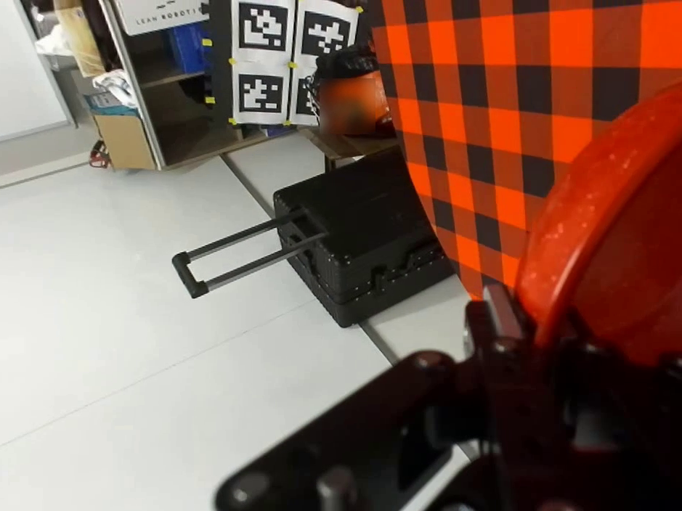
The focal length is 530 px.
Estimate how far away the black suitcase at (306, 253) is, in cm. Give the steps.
Real size ≈ 46.7 cm
Edge pixels: (278, 190), (339, 325)
Size in pixels = √((339 - 278)² + (325 - 190)²) = 148 px
Depth = focal length · real size / size in pixels = 530 · 46.7 / 148 = 167.2 cm
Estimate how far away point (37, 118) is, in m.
2.38
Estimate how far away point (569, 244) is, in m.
0.14
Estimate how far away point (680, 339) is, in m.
0.22
